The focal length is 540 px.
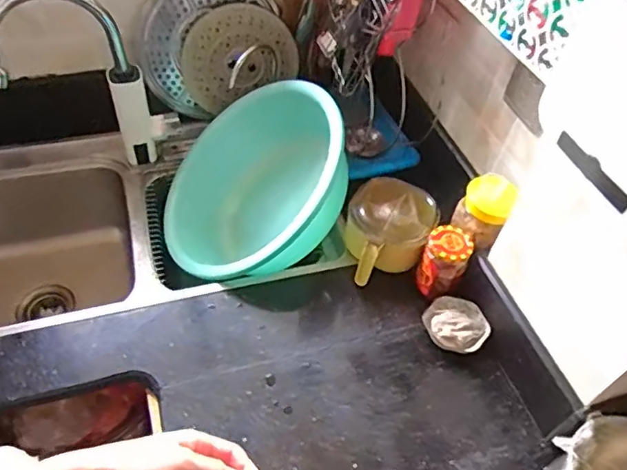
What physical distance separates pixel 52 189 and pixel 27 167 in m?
0.067

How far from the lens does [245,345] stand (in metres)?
0.795

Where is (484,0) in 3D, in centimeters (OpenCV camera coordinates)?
(21.2, -29.0, 66.4)

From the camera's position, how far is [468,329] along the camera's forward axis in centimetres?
80.3

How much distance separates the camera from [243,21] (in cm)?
100.8

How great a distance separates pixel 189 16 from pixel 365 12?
35.5cm

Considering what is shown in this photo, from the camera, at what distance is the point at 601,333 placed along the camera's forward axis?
628 millimetres

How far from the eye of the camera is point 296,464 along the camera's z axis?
68.6cm

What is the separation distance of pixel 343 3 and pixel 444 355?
574 millimetres

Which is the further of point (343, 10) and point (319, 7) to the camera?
point (319, 7)

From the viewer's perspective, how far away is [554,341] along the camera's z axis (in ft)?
2.285

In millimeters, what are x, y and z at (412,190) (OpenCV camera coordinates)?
(170, -77, 925)

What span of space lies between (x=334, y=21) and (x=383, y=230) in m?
0.354

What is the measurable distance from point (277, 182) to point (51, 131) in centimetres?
47.6

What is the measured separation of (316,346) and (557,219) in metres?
0.377

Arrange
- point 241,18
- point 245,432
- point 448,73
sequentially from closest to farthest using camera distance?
point 245,432
point 448,73
point 241,18

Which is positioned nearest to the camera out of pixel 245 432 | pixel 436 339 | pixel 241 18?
pixel 245 432

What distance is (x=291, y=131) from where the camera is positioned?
1010 mm

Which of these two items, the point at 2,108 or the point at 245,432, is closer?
the point at 245,432

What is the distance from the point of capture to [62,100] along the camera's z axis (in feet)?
3.438

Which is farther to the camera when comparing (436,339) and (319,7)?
(319,7)

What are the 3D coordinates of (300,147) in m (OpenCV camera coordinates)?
(-0.024, -0.166, 1.022)

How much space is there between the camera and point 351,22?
859 mm
